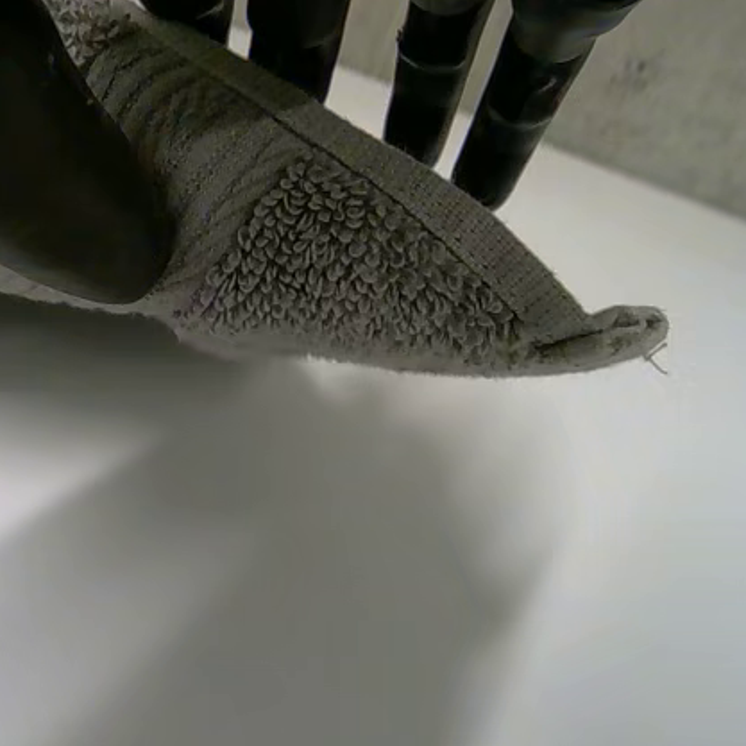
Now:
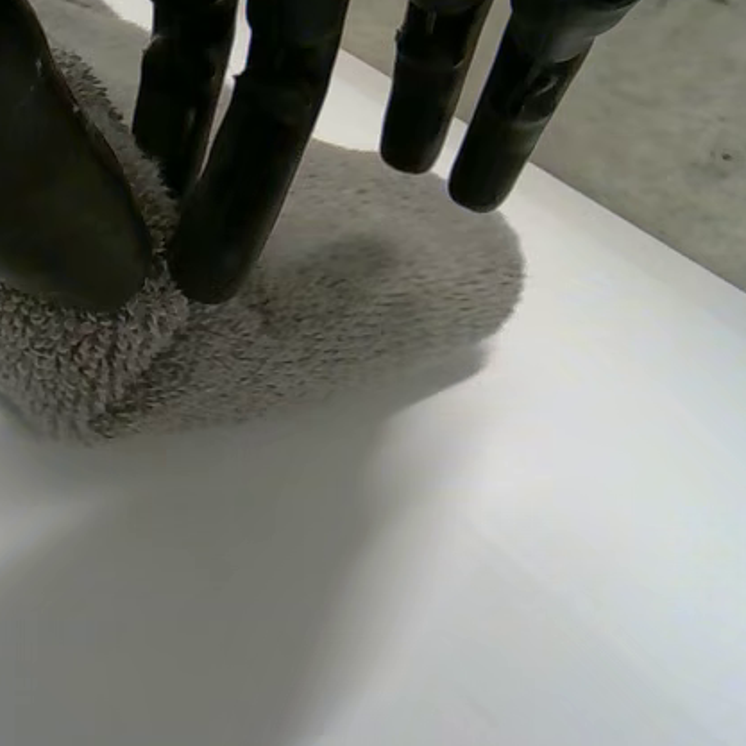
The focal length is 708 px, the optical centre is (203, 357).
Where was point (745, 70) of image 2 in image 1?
out of view
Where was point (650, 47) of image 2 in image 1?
out of view
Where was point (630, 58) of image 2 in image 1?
out of view
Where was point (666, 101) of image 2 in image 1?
out of view
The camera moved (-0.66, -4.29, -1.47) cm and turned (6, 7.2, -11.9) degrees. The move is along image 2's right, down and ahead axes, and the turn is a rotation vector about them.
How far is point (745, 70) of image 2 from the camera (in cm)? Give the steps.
Match in image 1: out of view, so can't triangulate
Depth: about 52.0 cm
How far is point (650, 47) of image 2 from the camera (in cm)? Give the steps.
Match in image 1: out of view, so can't triangulate
Depth: about 55.1 cm
